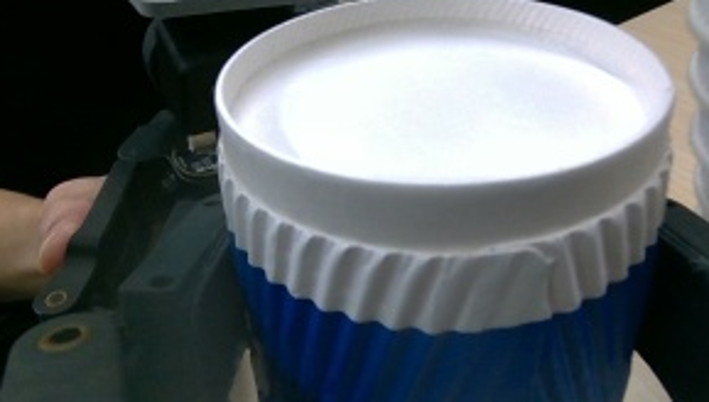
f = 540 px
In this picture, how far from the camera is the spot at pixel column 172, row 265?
about 0.073 m
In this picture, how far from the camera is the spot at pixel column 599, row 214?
about 0.057 m
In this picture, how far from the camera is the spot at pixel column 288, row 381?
about 0.071 m
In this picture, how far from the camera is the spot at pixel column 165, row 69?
about 0.156 m
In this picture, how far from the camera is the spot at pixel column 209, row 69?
about 0.152 m
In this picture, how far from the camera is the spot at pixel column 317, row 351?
about 0.064 m
